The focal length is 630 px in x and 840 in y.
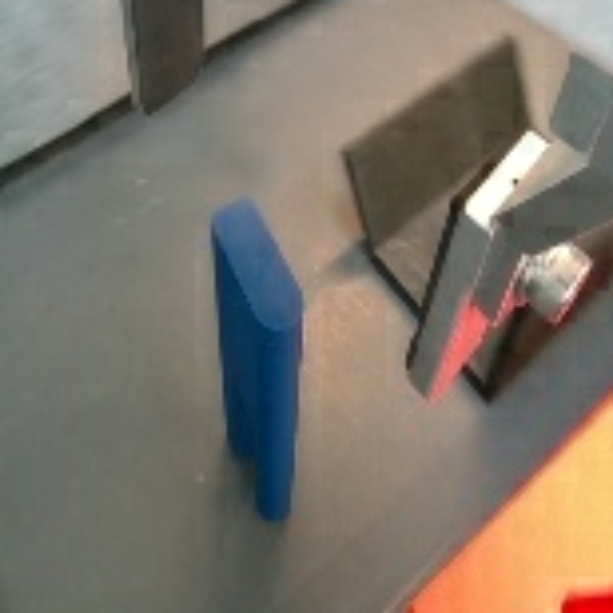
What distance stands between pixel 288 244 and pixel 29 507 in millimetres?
154

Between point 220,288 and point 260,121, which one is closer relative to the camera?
point 220,288

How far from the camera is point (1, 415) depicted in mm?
265

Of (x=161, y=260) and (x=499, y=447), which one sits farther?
(x=161, y=260)

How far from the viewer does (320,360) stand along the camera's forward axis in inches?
11.39

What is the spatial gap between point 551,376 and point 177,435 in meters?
0.17

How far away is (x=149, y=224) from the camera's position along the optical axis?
0.32m

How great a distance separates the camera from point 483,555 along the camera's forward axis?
20.0cm

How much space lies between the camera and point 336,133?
0.36 meters

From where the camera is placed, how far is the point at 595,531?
20.6 cm

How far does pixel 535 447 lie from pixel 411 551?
67 mm

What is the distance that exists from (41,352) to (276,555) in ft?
0.43

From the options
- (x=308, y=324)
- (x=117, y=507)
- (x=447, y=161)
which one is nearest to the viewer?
(x=117, y=507)

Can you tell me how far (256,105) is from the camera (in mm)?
369

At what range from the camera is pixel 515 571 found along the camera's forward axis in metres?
0.20

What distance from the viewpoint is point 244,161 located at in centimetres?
34.8

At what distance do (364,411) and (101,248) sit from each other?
0.15 metres

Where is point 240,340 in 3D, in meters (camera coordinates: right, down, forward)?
(-0.021, 0.008, 0.199)

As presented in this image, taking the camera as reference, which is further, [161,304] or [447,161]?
[447,161]

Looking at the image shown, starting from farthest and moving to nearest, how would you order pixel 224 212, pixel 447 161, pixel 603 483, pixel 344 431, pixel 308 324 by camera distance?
1. pixel 447 161
2. pixel 308 324
3. pixel 344 431
4. pixel 603 483
5. pixel 224 212

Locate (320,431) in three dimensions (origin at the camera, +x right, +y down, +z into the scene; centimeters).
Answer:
(0.6, 4.1, 27.2)

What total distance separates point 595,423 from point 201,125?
0.776 ft

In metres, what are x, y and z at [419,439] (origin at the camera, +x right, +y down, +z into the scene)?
(0.048, 0.043, 0.274)
